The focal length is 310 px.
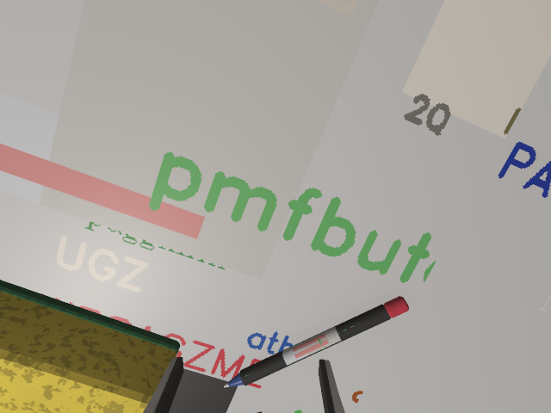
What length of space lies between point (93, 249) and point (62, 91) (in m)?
0.072

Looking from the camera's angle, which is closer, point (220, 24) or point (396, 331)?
point (220, 24)

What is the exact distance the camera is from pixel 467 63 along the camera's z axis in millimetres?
134

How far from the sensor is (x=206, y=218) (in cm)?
14.7

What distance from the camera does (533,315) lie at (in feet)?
0.548

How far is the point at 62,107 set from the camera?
0.433 feet

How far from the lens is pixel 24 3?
0.122 m

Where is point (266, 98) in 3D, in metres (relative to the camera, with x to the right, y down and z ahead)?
(-0.004, -0.047, 0.134)

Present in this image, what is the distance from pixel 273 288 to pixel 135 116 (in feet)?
0.338

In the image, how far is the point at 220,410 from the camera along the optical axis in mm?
175

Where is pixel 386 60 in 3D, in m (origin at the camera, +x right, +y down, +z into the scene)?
(0.047, -0.062, 0.132)

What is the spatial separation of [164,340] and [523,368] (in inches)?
7.88

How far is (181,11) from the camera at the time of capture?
4.91 inches

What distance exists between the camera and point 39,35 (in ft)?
0.410

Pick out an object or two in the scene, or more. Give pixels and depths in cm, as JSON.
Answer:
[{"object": "sponge", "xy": [74, 358], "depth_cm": 12.8}, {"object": "pen", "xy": [320, 342], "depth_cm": 15.8}]

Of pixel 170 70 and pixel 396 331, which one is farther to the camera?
pixel 396 331

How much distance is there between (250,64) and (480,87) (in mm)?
102
